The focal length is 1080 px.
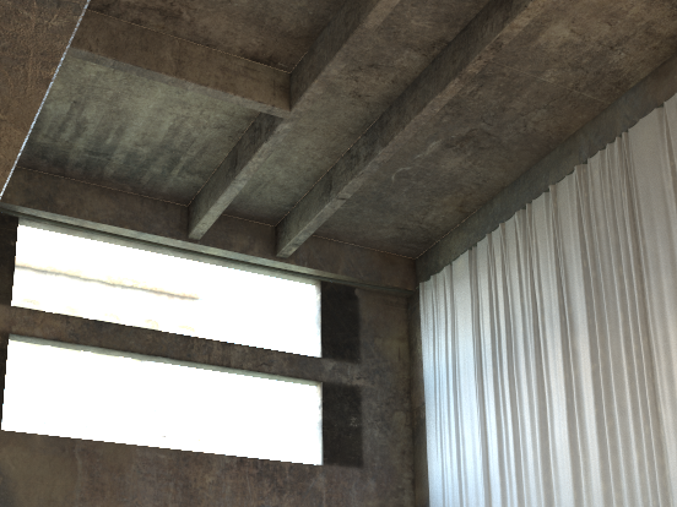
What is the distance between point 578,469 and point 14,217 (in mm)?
8625

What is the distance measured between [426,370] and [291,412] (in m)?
26.8

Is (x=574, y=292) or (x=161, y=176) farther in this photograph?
(x=161, y=176)

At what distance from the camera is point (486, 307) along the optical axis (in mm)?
15910

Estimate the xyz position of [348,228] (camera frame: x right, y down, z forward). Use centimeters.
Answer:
(18, -39, 1759)

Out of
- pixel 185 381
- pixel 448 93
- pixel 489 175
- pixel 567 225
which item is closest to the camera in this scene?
pixel 448 93

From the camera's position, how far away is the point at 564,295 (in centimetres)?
1427

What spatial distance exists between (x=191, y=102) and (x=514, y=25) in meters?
4.49

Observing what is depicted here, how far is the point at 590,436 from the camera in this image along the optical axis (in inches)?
517

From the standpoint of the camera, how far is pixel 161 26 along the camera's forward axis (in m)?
13.2

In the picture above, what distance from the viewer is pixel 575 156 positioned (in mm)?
14963

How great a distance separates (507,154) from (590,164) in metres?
1.59

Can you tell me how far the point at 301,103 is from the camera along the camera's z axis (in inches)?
534

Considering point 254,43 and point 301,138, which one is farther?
point 301,138

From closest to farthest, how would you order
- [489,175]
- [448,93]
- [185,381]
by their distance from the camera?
[448,93]
[489,175]
[185,381]

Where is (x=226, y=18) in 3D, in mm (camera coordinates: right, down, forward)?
(-1250, -2638, 13069)

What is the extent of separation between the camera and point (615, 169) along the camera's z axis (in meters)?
13.8

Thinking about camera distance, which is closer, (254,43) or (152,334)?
(254,43)

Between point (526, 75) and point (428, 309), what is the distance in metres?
4.84

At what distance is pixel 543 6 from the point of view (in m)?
11.9

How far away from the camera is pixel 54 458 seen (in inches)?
580

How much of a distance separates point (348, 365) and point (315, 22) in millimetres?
6245

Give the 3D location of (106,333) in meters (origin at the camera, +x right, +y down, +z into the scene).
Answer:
(-3.30, 1.17, 15.82)
